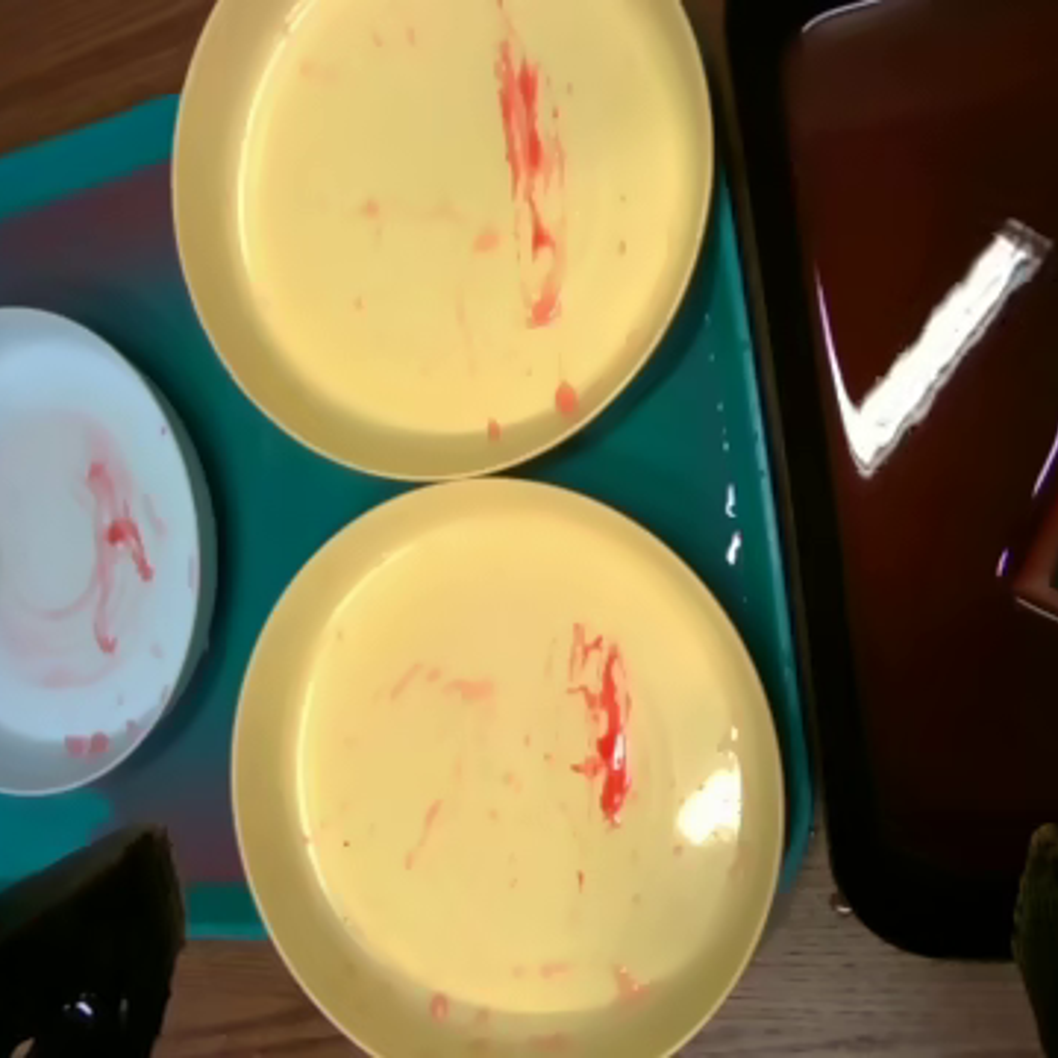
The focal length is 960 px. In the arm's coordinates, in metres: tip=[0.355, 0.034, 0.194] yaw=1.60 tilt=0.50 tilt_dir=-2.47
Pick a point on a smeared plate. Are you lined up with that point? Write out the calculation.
Smeared plate: pixel (506, 792)
Going straight down, the gripper lands at: (802, 626)
Gap right in the image: about -0.092 m
Gap up in the image: about -0.057 m
Image right, in the arm's axes = (cos(yaw), sin(yaw)) = (cos(1.60), sin(1.60)) = (-0.029, 1.000)
Image up, in the arm's axes = (-sin(yaw), cos(yaw)) = (-1.000, -0.029)
Move = gap right * image right + gap up * image up = -0.092 * (-0.029, 1.000) + (-0.057) * (-1.000, -0.029) = (0.060, -0.090) m
Target = tip + move = (0.355, 0.034) + (0.060, -0.090) = (0.415, -0.056) m
Length of the move = sqrt(0.060^2 + (-0.090)^2) = 0.108 m
Lined up (within 0.02 m)? 0.108 >= 0.02, so no
